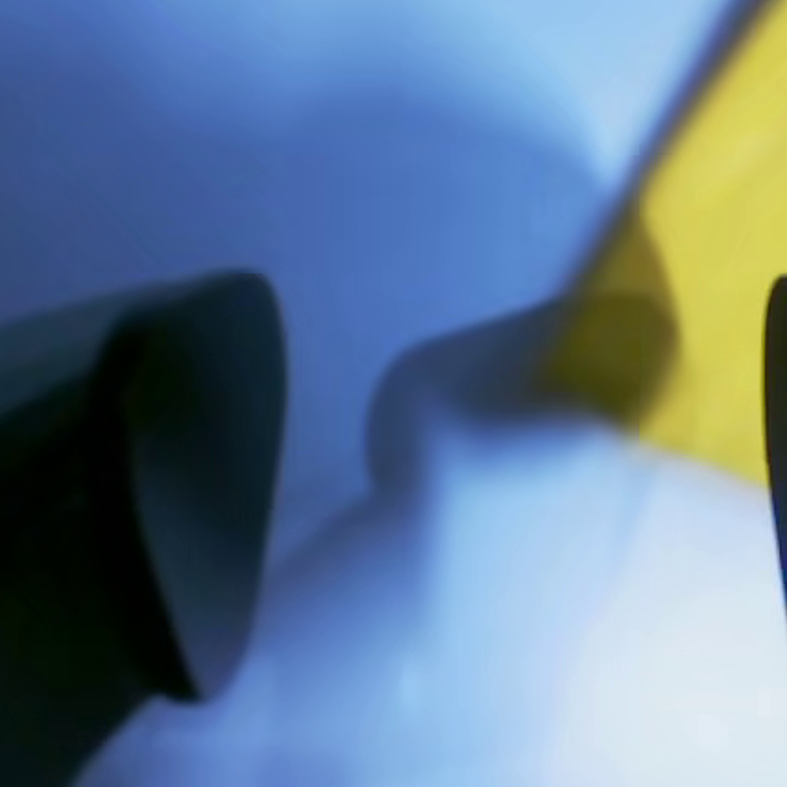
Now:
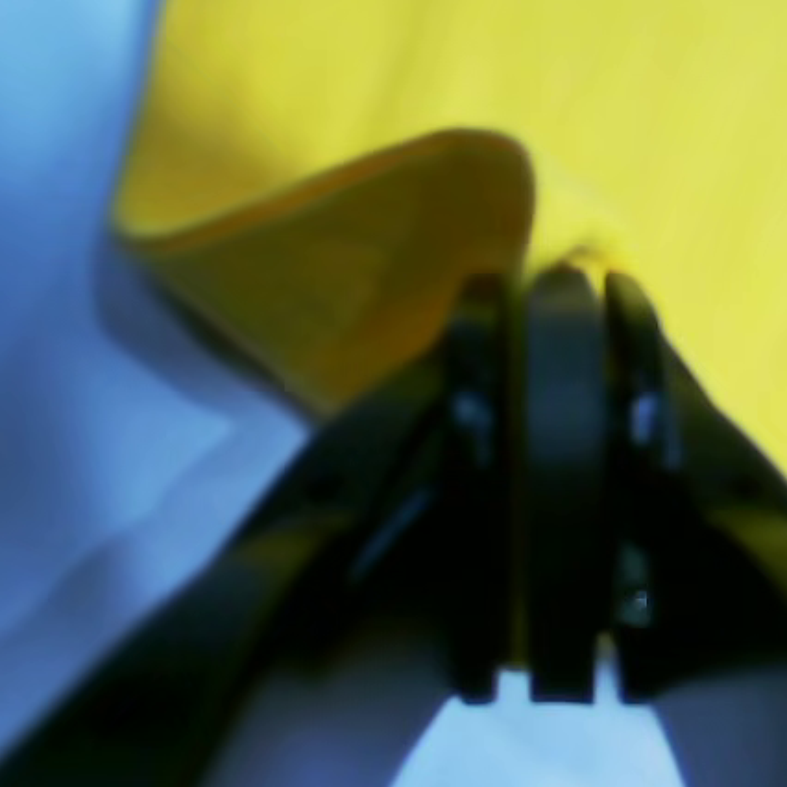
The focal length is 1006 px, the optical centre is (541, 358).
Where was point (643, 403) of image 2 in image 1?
on the gripper
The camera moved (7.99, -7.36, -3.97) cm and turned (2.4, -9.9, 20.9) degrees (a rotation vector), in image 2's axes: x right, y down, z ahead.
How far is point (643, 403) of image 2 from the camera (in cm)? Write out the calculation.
Match in image 1: it moves with the camera, so can't triangulate
Depth ≈ 9.4 cm
